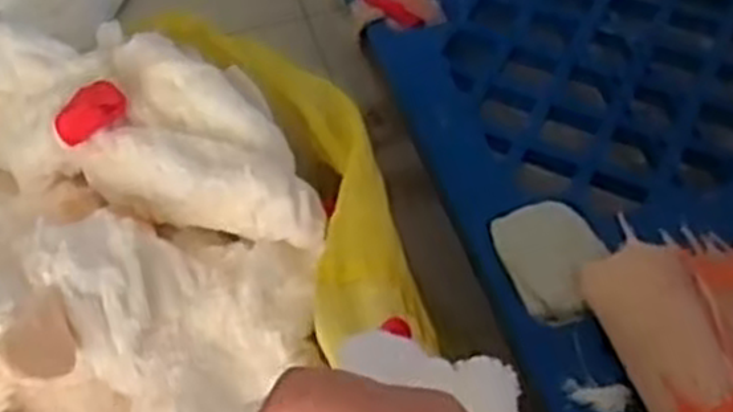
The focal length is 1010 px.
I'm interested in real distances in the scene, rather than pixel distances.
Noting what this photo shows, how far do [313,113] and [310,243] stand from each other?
161 mm

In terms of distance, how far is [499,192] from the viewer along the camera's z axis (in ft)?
3.678

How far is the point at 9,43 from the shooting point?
1129 mm

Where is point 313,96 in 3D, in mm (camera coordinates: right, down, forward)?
(-59, -122, 1108)

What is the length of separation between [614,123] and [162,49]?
0.528m

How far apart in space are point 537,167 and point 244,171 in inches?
13.85

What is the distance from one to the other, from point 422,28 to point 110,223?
20.60 inches

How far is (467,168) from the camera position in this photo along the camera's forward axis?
1147mm

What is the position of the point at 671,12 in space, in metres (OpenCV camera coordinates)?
(0.398, -0.255, 1.331)

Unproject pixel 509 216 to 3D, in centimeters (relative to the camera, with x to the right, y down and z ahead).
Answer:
(14.8, 0.9, 107.7)

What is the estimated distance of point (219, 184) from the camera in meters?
0.982

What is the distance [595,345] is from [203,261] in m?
0.382

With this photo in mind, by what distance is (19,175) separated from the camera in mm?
1073

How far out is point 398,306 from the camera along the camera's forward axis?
0.934 metres

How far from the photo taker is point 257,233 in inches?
40.20

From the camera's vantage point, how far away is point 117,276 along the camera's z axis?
0.943 meters

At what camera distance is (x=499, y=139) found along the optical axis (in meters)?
1.183

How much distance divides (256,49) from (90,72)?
0.191 meters
